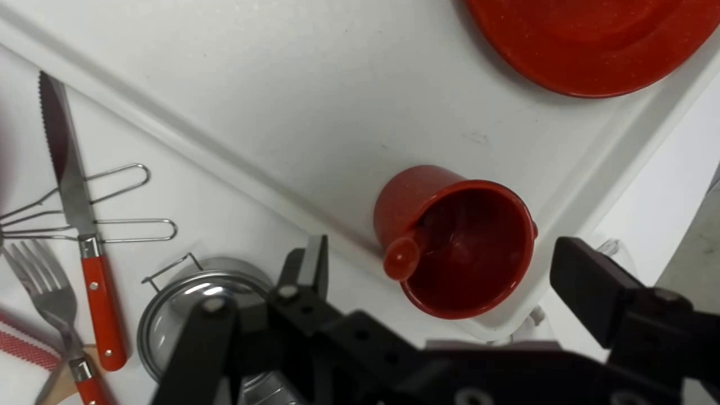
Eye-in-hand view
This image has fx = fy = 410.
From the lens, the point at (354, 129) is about 0.293 m away.
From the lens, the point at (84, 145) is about 0.259 m away.
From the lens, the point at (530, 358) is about 0.094 m away.
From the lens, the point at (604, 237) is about 0.373 m away.
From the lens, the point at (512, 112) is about 0.317 m away.
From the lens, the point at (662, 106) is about 0.333 m away.
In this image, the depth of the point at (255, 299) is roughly 0.274 m.
